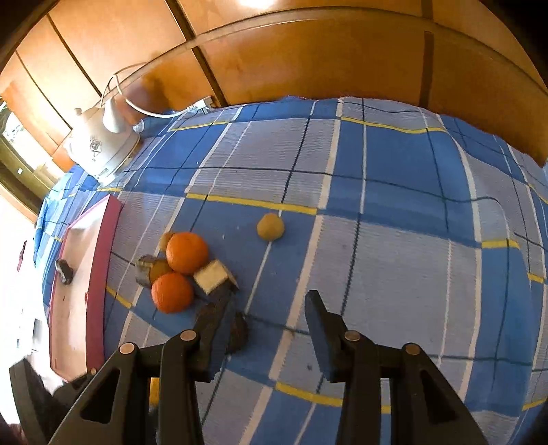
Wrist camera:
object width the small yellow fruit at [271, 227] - 2.4 cm.
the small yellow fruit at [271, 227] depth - 18.5 cm.
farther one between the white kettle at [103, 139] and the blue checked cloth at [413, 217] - The white kettle.
